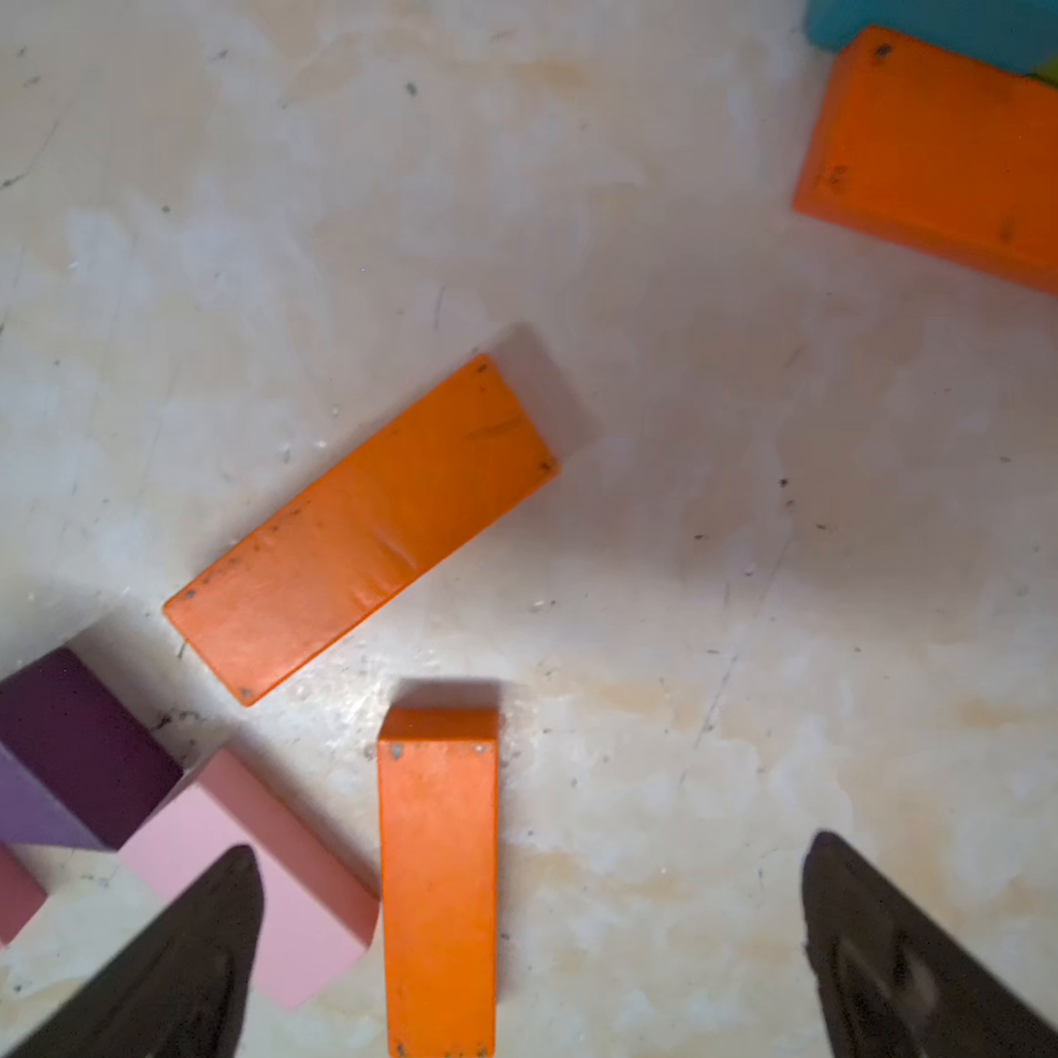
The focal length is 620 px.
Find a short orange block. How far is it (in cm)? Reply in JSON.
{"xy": [436, 747], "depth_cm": 14.6}
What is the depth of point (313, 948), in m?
0.157
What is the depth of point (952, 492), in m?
0.152
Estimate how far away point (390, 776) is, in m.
0.147
